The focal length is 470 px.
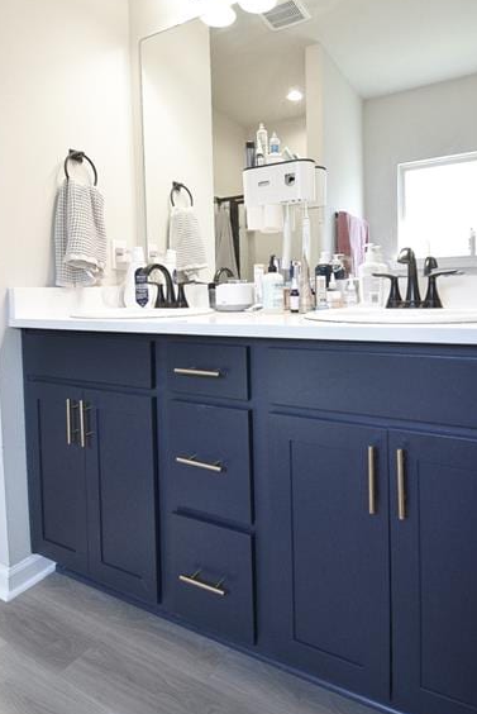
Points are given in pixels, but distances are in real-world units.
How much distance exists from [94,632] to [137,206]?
1.54 meters

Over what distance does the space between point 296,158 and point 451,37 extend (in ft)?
1.91

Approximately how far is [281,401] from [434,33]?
1.20m

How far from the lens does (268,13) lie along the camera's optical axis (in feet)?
5.07

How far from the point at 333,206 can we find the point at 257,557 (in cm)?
108

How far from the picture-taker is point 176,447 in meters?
1.27

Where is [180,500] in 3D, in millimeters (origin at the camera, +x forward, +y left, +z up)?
(1285, 148, -368)

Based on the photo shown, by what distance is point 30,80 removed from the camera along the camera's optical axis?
5.19 feet

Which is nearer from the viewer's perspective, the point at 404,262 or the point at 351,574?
the point at 351,574

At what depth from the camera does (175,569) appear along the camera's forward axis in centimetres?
133

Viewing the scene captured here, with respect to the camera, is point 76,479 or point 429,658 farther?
point 76,479

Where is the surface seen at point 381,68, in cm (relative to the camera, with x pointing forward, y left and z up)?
(138, -46, 92)

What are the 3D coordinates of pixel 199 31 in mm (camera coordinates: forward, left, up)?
(1734, 155, 1285)

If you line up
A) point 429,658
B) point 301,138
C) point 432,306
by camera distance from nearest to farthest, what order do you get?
1. point 429,658
2. point 432,306
3. point 301,138

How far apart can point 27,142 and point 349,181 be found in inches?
43.7

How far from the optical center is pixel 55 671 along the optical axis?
4.38ft

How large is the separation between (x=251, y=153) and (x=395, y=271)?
709 millimetres

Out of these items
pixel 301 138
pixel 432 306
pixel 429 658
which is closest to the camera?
pixel 429 658

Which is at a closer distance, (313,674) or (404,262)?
(313,674)

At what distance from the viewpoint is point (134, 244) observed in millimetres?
2044

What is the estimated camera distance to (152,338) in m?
1.26

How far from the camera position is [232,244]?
1783 mm

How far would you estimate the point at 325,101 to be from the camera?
1.51m
